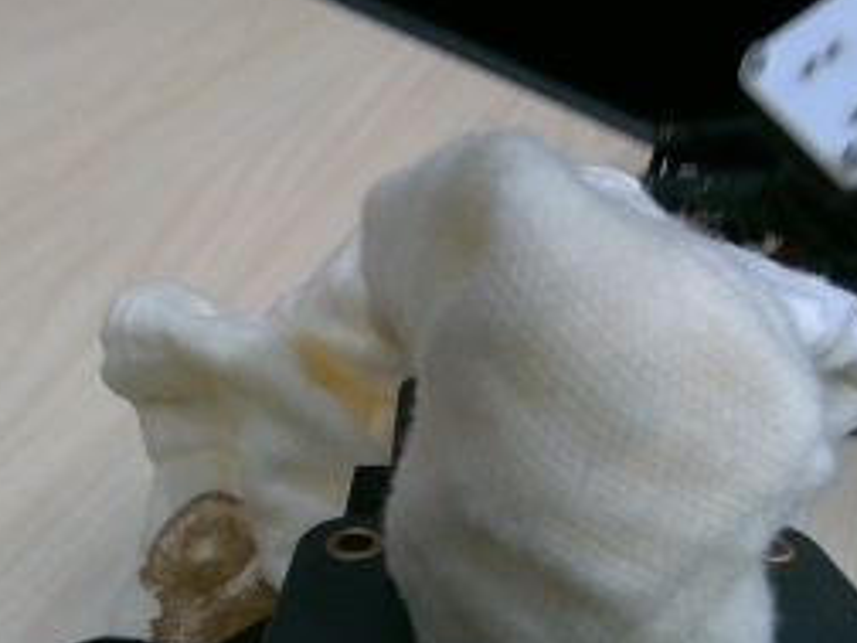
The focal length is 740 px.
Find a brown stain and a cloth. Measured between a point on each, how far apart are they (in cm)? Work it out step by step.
Brown stain: pixel (205, 583), depth: about 15.4 cm
Cloth: pixel (651, 372), depth: about 4.9 cm
Gap across the image: about 7.7 cm
Depth gap = 15.4 - 4.9 = 10.5 cm
Distance = sqrt(gap across the image^2 + depth gap^2) = sqrt(7.7^2 + 10.5^2) = 13.0 cm
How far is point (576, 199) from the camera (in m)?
0.054
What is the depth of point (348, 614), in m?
0.069
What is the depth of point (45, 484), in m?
0.221
